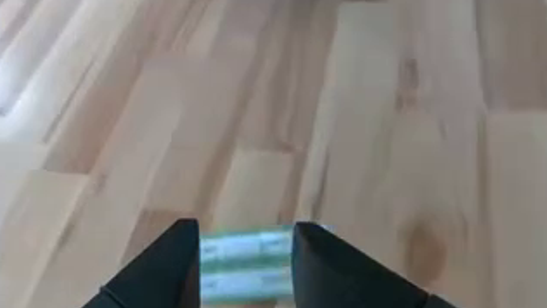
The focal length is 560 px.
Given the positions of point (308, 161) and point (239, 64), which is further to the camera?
point (239, 64)

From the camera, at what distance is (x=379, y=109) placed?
0.345m

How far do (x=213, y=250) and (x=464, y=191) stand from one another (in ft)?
0.437

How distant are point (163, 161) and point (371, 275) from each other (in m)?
0.271

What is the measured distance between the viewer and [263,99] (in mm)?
365

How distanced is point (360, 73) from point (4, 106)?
25.8cm

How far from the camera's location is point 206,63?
0.397m

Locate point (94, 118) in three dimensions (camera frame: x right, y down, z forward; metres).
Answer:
(-0.124, -0.025, 0.375)

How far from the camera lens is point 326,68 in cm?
37.6

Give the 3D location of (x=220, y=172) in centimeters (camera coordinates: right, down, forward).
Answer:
(-3.2, 1.1, 33.1)

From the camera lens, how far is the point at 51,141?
1.203ft

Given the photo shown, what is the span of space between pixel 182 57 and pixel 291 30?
0.081 meters

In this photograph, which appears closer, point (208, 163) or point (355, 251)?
point (355, 251)

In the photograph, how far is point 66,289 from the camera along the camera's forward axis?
290mm

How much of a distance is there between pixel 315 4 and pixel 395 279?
0.363 metres

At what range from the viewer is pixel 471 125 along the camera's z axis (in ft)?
1.081

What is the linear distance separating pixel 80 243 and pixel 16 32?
0.244 metres

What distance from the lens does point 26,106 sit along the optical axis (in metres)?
0.393

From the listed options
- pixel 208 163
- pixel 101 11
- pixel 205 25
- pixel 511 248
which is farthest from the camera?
pixel 101 11

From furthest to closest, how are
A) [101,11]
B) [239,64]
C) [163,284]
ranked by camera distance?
[101,11], [239,64], [163,284]

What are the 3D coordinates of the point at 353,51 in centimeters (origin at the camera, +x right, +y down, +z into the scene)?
(5.2, -6.9, 38.4)

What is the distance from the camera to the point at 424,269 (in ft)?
0.905

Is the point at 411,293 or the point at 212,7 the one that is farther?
the point at 212,7
